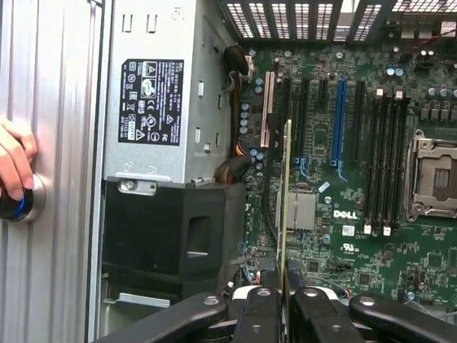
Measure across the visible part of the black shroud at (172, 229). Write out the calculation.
Real span ≈ 9.4 cm
Edges: (170, 300), (174, 184)
Span in pixels = sqrt((174 - 170)^2 + (300 - 184)^2) = 116 px
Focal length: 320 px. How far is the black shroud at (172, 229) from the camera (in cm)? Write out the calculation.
Distance = focal length * real span / span in pixels = 320 * 9.4 / 116 = 25.9 cm
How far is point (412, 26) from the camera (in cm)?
34.0
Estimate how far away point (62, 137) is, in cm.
44.2
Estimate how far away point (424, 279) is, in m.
0.348
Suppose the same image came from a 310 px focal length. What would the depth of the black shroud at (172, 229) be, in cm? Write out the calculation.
Distance = focal length * real span / span in pixels = 310 * 9.4 / 116 = 25.1 cm
